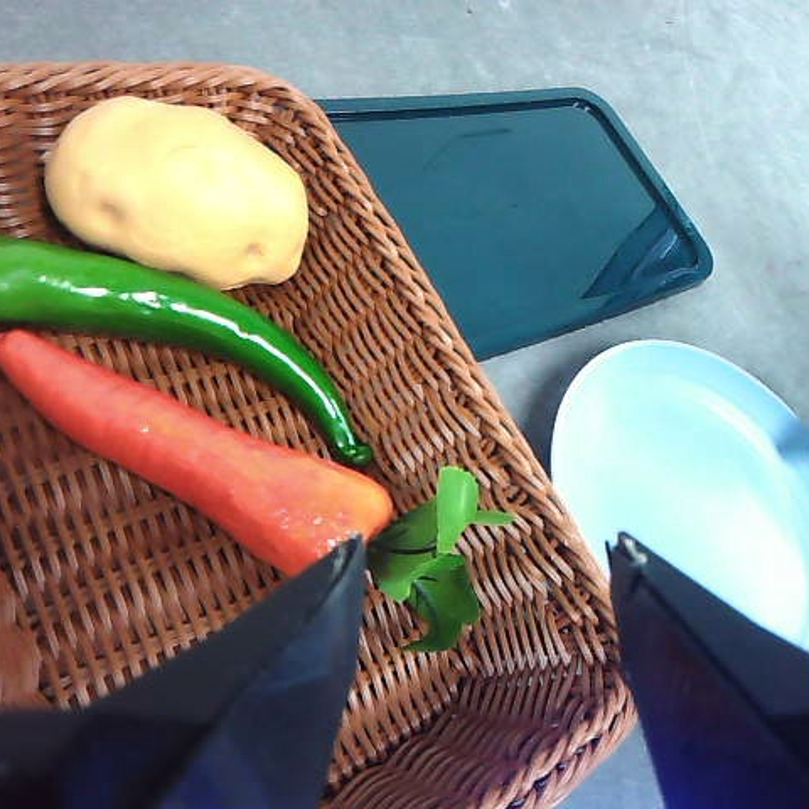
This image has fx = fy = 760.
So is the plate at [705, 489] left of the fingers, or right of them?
right

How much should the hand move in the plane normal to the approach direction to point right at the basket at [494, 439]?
right by 0.2 cm; down by 3.8 cm

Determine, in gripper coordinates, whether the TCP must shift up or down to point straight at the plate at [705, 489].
down

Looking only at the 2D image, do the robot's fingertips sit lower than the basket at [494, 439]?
yes

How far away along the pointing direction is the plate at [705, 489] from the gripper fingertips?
approximately 24.7 cm

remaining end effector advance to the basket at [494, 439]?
approximately 14.3 cm

